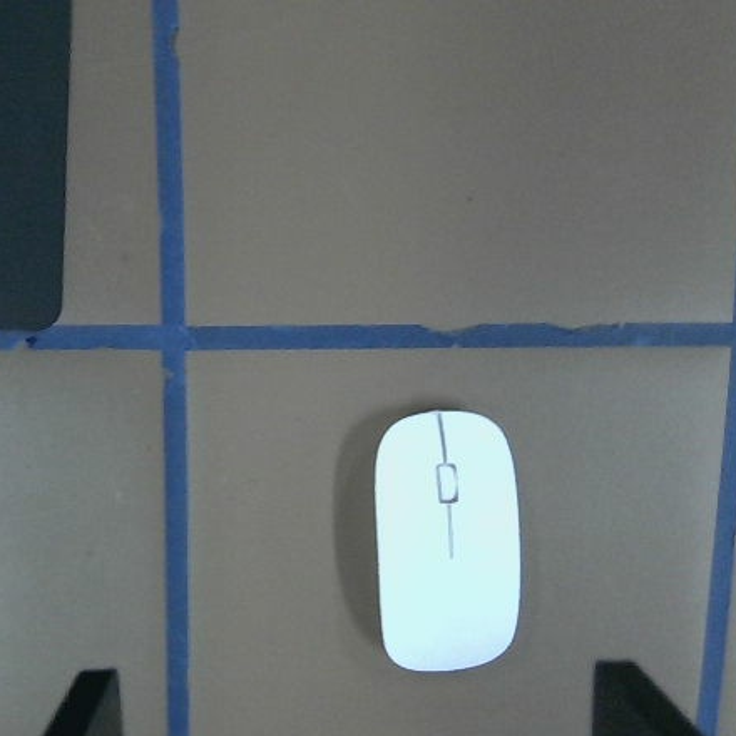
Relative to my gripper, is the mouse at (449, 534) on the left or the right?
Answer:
Right
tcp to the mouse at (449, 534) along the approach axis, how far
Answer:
15.1 centimetres
